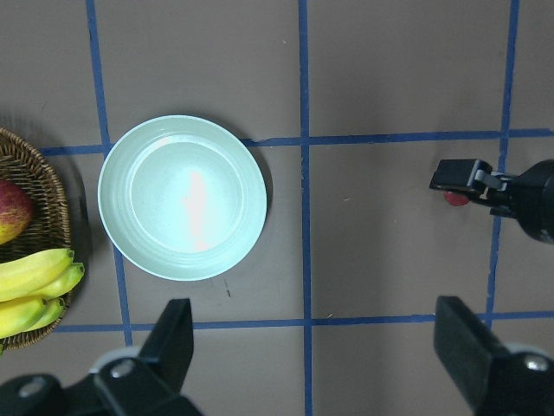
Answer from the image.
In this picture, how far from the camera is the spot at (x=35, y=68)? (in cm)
46.7 cm

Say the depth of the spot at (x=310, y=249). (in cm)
51.2 cm

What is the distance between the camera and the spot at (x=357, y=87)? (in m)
0.472 m

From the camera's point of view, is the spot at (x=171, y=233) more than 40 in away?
Nope

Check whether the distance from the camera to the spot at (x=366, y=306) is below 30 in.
Yep

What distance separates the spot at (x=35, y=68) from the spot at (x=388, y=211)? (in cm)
44.9 cm

